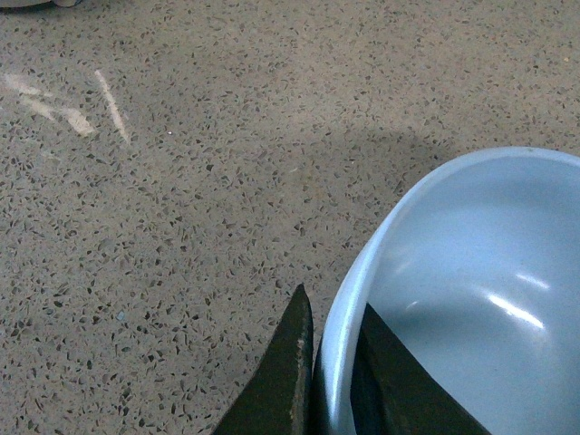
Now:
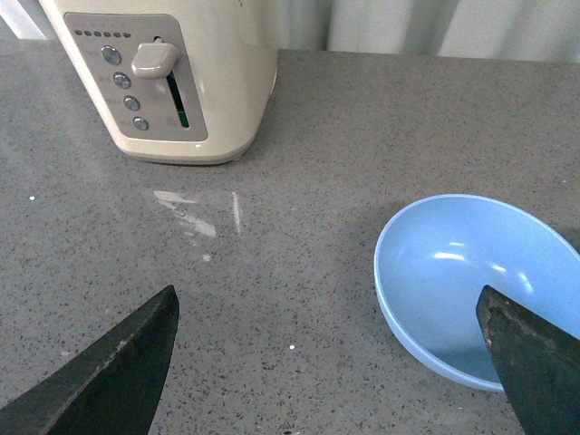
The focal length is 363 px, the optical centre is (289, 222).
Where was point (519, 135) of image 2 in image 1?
out of view
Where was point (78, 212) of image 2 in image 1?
out of view
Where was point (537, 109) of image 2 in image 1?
out of view
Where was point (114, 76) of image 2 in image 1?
out of view
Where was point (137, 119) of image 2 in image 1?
out of view
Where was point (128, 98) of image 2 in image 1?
out of view
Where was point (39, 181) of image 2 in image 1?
out of view
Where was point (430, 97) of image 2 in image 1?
out of view
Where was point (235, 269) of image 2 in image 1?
[14, 264]
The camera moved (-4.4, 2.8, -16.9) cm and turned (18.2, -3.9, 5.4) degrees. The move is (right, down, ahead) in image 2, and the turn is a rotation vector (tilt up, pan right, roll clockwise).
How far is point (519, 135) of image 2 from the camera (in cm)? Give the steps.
Same point in image 1: out of view, so can't triangulate
Depth by eye ≈ 39.3 cm
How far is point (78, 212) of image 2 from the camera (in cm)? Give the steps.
Same point in image 1: out of view, so can't triangulate
Depth by eye ≈ 34.2 cm
